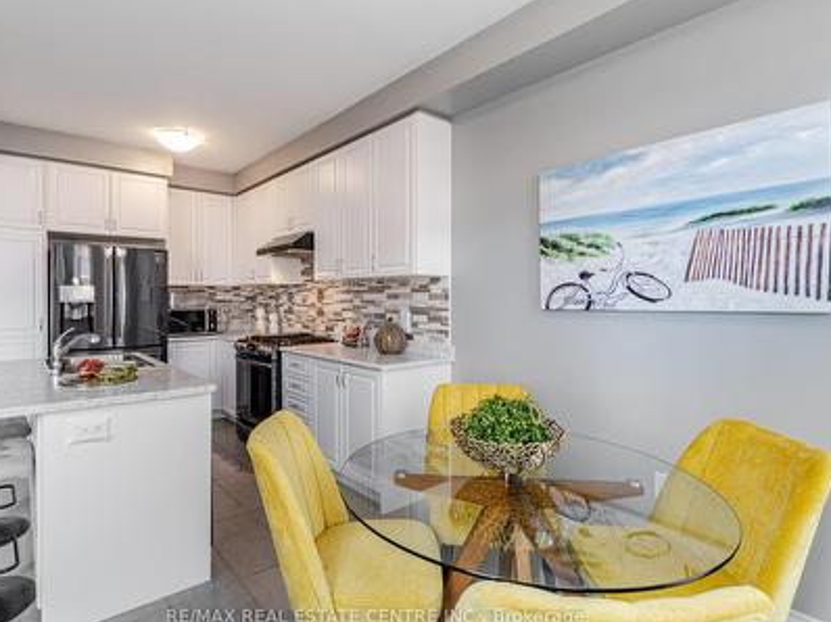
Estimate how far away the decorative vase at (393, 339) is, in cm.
349.6
